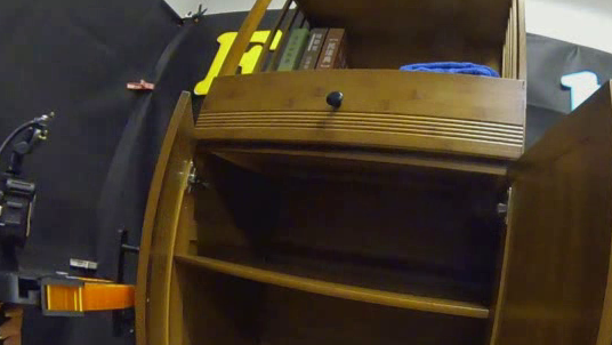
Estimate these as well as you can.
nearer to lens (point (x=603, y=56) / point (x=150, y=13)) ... Point (x=603, y=56)
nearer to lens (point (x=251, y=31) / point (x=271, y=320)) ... Point (x=251, y=31)
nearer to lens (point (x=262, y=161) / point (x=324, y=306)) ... Point (x=262, y=161)
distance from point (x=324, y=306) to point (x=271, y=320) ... 6.5 inches
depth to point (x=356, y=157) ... 21.4 inches
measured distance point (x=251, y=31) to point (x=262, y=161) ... 13.9 inches
